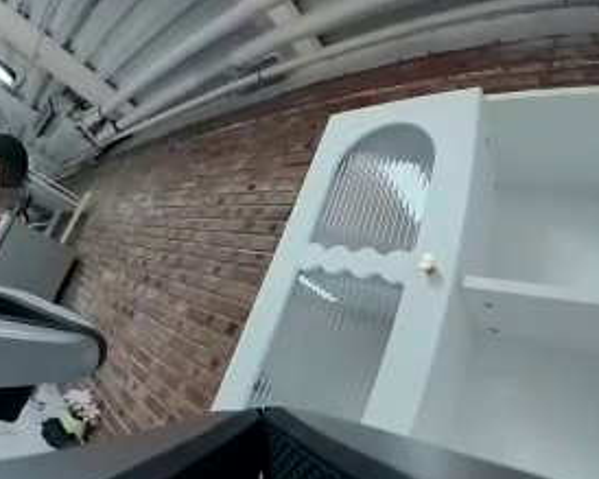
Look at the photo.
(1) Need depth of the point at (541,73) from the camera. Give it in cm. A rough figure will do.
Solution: 82
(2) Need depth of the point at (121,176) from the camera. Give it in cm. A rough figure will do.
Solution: 262
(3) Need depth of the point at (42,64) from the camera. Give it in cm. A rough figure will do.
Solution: 231
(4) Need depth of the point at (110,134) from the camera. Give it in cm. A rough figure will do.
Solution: 266
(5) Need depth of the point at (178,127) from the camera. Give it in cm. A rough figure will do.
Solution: 233
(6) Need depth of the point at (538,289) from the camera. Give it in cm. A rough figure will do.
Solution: 35
